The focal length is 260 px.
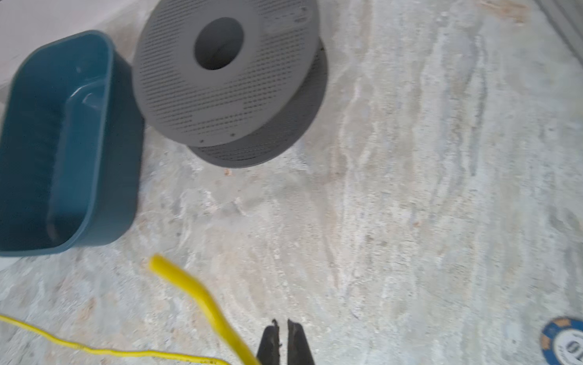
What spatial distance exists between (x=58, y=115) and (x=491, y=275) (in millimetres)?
550

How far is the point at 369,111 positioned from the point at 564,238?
185 mm

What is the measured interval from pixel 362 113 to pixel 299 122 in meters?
0.066

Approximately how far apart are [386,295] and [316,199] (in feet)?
0.336

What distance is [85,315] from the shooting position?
12.02 inches

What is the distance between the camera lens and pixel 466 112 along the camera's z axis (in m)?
0.253

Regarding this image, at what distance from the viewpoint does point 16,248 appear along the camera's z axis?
0.936 ft

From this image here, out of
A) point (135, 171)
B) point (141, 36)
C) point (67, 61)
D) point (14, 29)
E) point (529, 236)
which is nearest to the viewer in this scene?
point (529, 236)

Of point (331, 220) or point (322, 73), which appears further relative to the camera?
point (322, 73)

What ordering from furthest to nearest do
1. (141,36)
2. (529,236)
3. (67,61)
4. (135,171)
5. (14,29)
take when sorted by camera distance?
(14,29) > (67,61) > (135,171) > (141,36) > (529,236)

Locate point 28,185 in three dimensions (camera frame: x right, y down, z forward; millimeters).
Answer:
(-336, 3, 331)

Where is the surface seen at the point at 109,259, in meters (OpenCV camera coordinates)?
(-0.222, 0.087, 0.315)

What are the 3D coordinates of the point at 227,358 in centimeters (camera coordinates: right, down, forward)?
(-6.2, 16.1, 25.4)

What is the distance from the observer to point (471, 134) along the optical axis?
248mm

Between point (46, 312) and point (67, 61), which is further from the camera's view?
point (67, 61)

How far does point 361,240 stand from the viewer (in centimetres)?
25.0

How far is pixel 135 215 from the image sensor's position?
1.045ft

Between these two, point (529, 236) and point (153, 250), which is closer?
point (529, 236)

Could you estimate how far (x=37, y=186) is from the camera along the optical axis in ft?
1.110

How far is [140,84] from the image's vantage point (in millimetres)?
273

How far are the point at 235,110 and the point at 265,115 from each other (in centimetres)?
3.0

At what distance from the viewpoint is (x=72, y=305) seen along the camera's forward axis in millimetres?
313

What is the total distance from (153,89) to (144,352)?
0.258m
